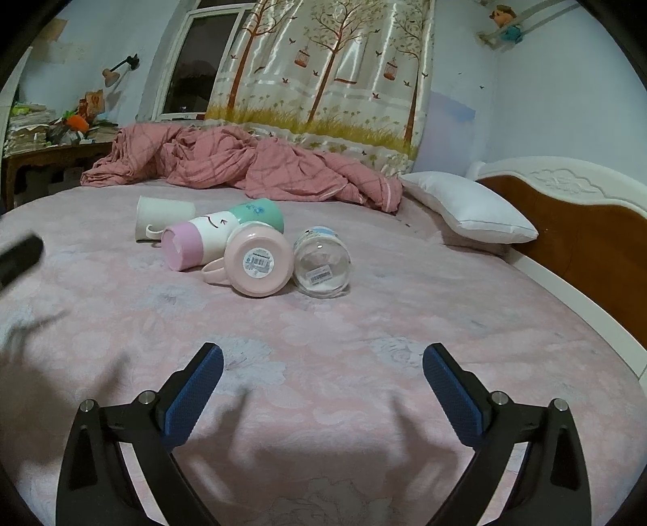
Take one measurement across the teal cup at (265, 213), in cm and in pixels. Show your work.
True size ≈ 8.6 cm
Endpoints: (233, 206), (283, 217)
Size in the image = √((283 − 233)² + (217 − 206)²) = 51 px
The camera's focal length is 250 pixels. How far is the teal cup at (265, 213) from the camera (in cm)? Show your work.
Depth = focal length × true size / size in the image = 250 × 8.6 / 51 = 42.2 cm
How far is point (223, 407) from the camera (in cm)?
13.7
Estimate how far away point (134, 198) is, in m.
0.59
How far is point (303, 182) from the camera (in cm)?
100.2
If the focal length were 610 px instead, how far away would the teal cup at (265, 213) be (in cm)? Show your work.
Depth = focal length × true size / size in the image = 610 × 8.6 / 51 = 102.9 cm
